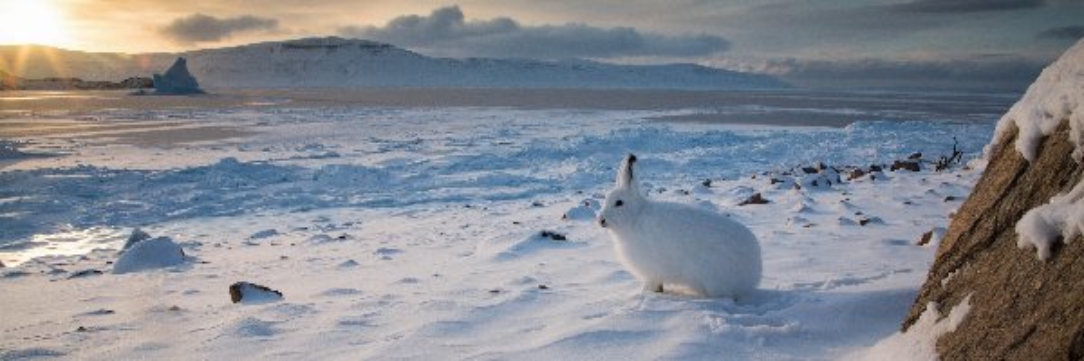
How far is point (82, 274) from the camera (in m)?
6.98
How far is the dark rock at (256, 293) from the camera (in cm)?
519.9
